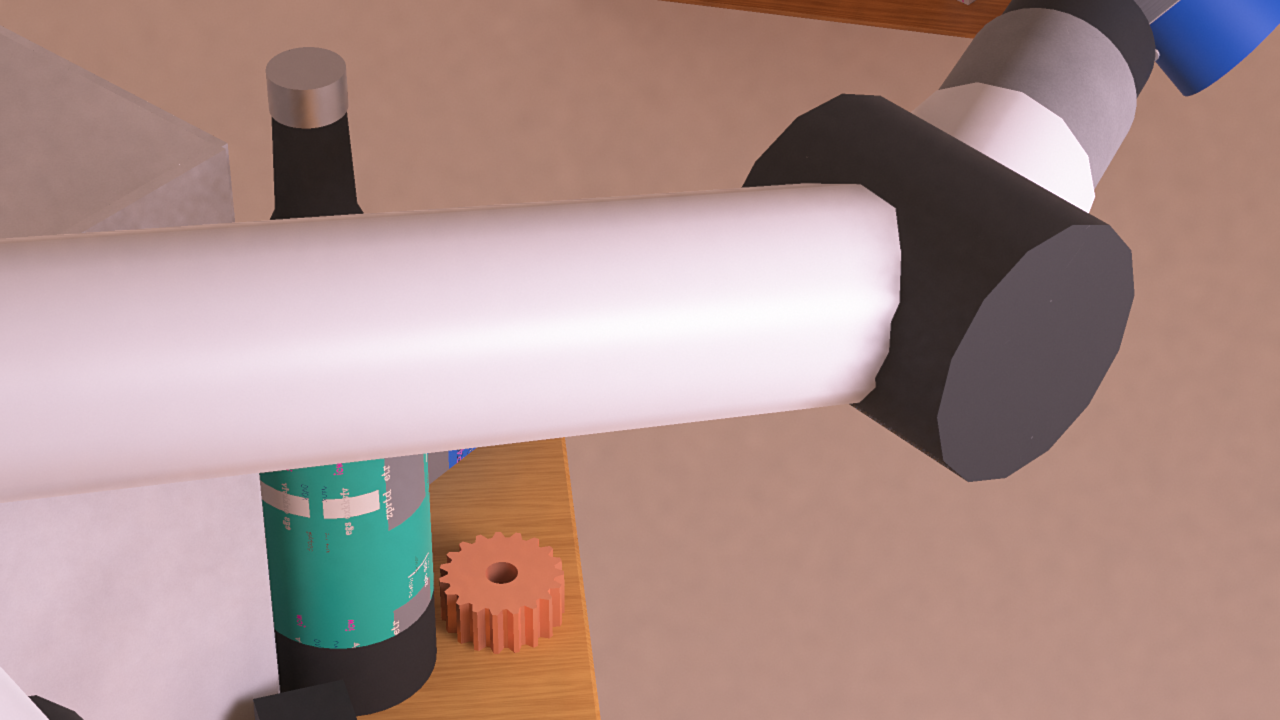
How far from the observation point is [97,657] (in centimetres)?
114.6

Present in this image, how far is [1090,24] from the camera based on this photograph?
105.9 centimetres

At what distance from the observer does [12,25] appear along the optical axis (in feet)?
10.688

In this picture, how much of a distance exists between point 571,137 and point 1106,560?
2.645 ft

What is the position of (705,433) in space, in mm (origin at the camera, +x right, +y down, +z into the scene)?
(59, 67, 2708)

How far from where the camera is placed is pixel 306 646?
4.105ft

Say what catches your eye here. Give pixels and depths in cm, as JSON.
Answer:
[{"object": "gear", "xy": [502, 592], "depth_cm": 130.2}]

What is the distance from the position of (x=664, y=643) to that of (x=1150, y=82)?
101.4 cm

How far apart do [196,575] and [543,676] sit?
0.610 feet

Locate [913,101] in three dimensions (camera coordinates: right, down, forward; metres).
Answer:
(0.288, -0.272, 3.147)

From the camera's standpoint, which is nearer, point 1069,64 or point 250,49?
point 1069,64

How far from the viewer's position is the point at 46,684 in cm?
112.8

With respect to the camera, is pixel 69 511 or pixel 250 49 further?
pixel 250 49

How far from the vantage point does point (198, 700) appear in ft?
3.965

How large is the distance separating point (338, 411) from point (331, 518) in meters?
0.372

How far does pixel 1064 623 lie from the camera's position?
251.1cm

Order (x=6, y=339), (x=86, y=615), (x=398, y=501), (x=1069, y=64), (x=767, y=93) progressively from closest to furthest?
(x=6, y=339), (x=1069, y=64), (x=86, y=615), (x=398, y=501), (x=767, y=93)

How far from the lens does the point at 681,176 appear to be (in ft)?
9.954
